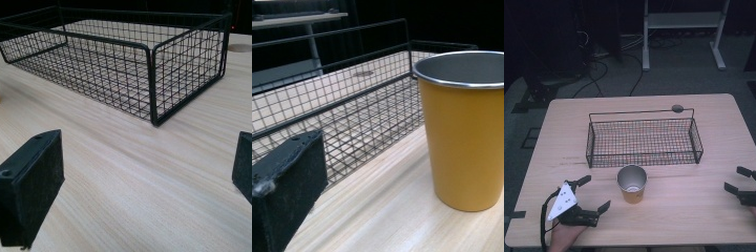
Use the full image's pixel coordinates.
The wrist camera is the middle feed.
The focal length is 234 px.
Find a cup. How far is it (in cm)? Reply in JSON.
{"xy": [475, 127], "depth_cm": 14.0}
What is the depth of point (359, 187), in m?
0.22
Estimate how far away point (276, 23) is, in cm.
142.2
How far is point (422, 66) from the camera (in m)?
0.17
